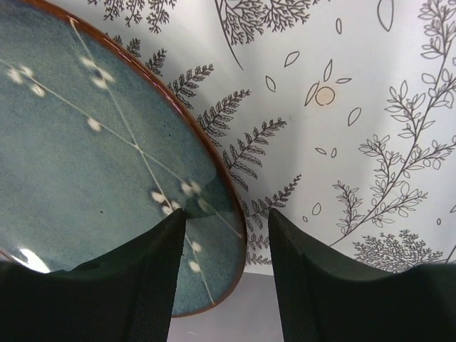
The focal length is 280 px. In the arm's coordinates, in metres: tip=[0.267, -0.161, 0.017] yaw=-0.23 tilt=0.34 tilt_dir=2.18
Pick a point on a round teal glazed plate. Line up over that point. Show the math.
Round teal glazed plate: at (103, 152)
Spot straight below the gripper: (225, 210)
Offset right in the picture ≈ -0.066 m
Offset up in the picture ≈ 0.026 m
Picture right, in the arm's axes = (cos(yaw), sin(yaw)) = (cos(-0.23), sin(-0.23)) = (0.974, -0.228)
Picture up, in the arm's axes = (-sin(yaw), cos(yaw)) = (0.228, 0.974)
Move = offset right * picture right + offset up * picture up = -0.066 * (0.974, -0.228) + 0.026 * (0.228, 0.974) = (-0.058, 0.040) m
Target = tip + move = (0.267, -0.161) + (-0.058, 0.040) = (0.209, -0.121) m
Distance to move = sqrt((-0.058)^2 + 0.040^2) = 0.070 m
Lined up before the move (within 0.02 m)? 0.070 >= 0.02, so no
